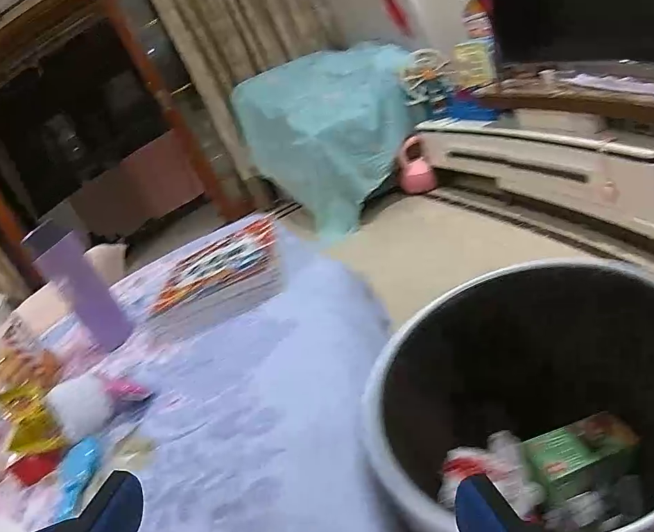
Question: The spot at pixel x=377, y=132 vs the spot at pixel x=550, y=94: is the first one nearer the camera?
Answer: no

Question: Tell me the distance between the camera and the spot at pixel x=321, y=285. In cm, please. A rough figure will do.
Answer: 42 cm

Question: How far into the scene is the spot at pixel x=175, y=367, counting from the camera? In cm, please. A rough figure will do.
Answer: 40 cm

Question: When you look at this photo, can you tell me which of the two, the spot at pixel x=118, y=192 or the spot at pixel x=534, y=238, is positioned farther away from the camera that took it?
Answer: the spot at pixel x=118, y=192

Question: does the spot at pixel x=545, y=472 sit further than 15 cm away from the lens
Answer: yes

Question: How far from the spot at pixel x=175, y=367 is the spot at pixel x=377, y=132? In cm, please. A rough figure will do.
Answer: 167 cm

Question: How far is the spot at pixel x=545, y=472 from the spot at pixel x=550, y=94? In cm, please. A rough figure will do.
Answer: 120 cm

